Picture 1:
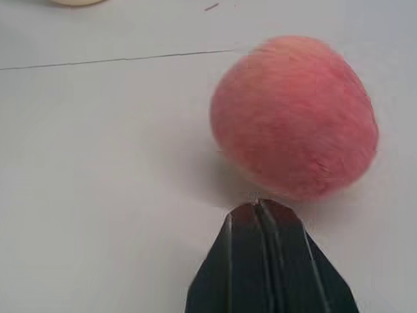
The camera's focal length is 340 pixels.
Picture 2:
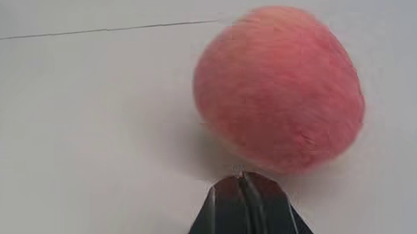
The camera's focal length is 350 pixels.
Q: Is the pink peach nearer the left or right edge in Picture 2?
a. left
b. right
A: b
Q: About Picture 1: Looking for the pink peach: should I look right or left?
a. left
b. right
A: b
